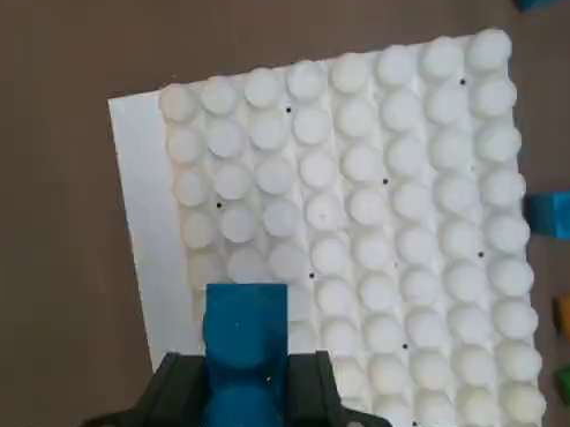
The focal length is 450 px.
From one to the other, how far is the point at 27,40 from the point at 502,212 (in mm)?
390

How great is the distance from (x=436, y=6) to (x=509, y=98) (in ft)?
0.311

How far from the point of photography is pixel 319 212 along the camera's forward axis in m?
0.320

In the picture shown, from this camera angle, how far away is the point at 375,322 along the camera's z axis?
325mm

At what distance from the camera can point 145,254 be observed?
0.356 meters

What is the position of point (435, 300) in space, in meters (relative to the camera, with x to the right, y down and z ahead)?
(0.110, 0.064, 0.325)

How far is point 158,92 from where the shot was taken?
348 mm

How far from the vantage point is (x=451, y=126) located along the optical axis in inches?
12.44

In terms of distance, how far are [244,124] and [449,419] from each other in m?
0.265

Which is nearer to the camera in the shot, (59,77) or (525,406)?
(525,406)

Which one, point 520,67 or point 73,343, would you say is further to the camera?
point 73,343

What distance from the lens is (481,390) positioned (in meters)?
0.321

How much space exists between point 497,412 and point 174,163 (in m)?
0.302

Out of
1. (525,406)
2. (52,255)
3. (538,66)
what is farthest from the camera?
(52,255)

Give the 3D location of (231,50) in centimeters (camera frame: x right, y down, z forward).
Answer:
(-4.2, -12.7, 35.2)

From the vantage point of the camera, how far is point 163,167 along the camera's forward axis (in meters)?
0.350

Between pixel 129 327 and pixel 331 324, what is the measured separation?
16.8 cm

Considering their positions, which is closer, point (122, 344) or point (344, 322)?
point (344, 322)

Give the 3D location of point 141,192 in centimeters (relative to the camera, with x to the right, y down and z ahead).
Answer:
(-11.4, -1.7, 35.3)

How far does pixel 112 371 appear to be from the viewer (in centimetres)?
36.7

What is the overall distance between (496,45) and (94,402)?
16.35 inches

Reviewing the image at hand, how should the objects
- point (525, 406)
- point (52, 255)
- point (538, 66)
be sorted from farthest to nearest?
1. point (52, 255)
2. point (538, 66)
3. point (525, 406)

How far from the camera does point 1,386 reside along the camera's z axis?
0.376 meters
